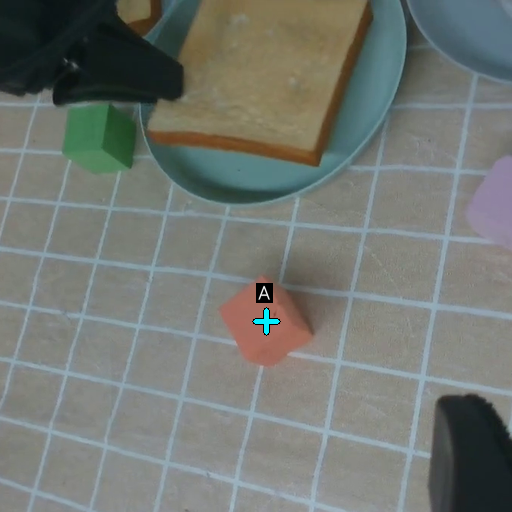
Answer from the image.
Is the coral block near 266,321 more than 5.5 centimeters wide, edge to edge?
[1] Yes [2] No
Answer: 2
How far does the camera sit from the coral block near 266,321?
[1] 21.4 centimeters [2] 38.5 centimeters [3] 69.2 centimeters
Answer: 2
